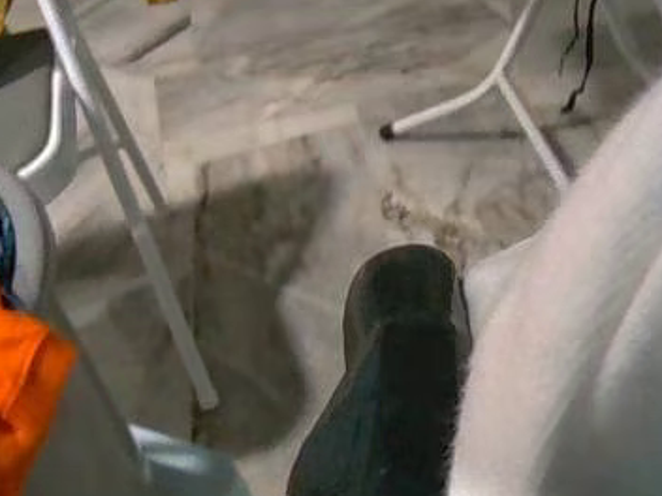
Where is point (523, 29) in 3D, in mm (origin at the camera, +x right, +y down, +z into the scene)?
(291, -330, 1123)

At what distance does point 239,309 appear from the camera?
111.3 centimetres

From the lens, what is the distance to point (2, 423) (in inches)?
12.70

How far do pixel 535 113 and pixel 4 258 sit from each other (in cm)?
106.6

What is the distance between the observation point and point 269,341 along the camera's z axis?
106.1 cm

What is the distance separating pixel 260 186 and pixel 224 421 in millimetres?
444

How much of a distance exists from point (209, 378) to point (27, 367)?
71.6 cm

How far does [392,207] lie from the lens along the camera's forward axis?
1205mm

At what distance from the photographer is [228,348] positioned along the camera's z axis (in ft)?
3.499

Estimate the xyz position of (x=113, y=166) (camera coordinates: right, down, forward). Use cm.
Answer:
(-25.1, -9.6, 92.7)

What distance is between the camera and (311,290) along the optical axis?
111.5 cm

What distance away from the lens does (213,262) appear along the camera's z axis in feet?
3.903

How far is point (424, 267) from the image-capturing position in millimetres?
95

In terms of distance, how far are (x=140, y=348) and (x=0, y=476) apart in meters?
0.789

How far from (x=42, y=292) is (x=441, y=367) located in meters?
0.356

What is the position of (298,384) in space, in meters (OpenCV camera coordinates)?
(-0.040, 0.178, 1.003)

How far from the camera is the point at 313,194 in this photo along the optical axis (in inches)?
49.51
